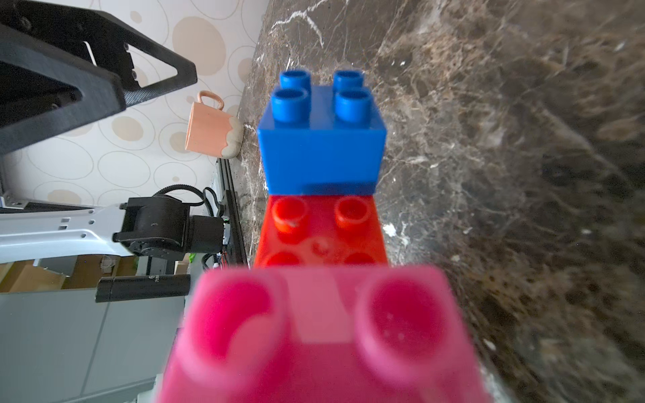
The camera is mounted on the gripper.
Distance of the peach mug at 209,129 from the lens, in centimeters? 42.1 centimeters
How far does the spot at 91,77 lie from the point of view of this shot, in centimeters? 10.7 centimeters
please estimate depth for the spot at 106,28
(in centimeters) 17.5 centimeters
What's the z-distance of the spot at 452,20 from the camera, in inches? 5.1 inches
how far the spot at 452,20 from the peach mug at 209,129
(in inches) 16.1 inches
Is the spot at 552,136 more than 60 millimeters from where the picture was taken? Yep
